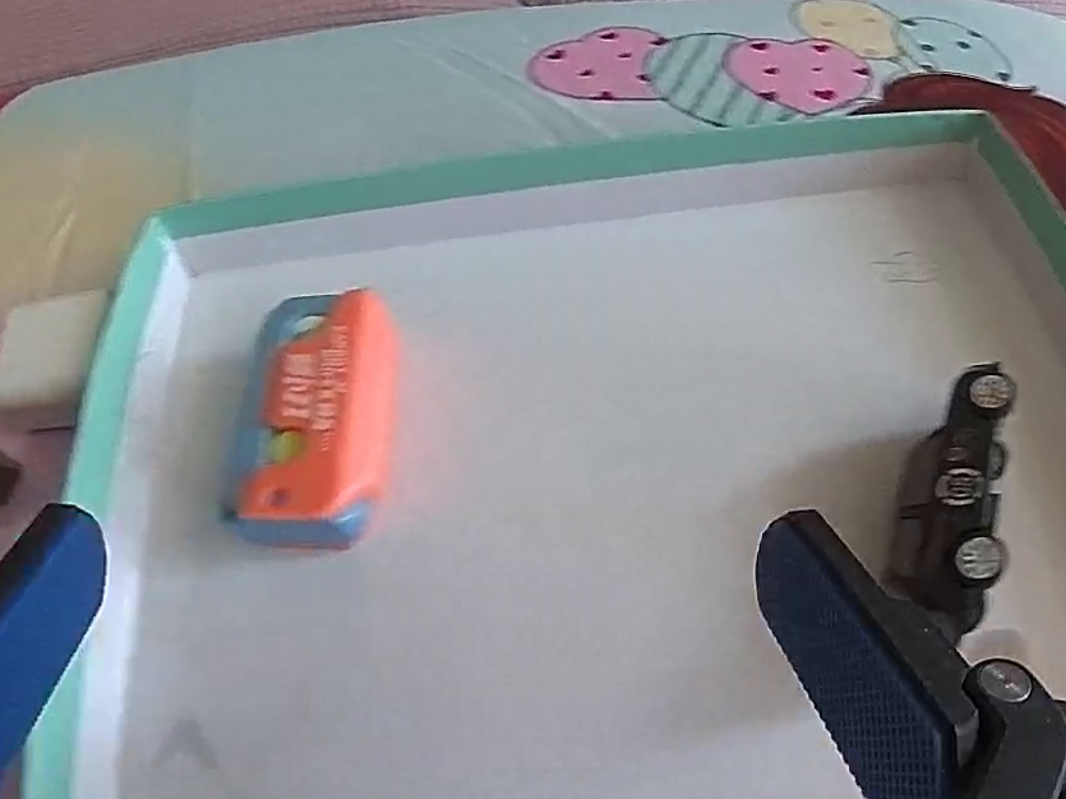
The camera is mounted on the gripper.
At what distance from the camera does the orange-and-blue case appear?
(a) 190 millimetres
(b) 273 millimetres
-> (a) 190 millimetres
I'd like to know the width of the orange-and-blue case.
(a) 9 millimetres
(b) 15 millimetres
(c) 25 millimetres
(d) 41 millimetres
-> (d) 41 millimetres
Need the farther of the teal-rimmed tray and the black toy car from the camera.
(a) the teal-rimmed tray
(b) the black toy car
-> (a) the teal-rimmed tray
